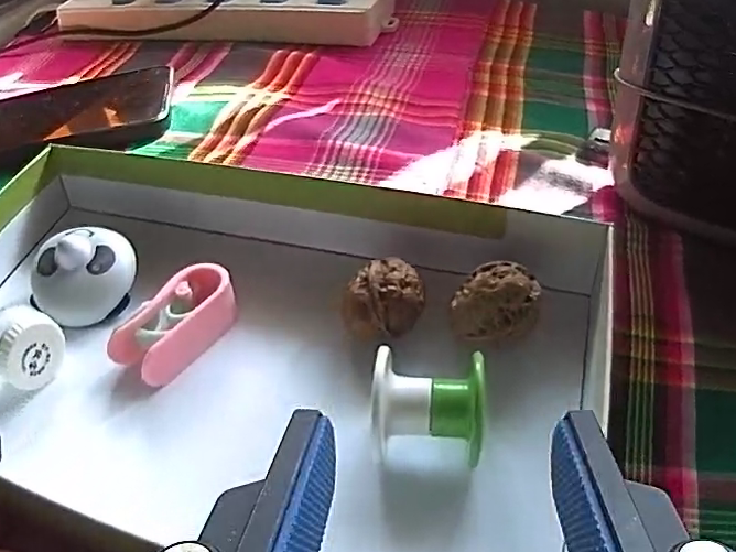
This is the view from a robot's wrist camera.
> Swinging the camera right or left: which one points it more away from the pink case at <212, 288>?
right
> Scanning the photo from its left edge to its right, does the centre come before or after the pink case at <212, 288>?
after
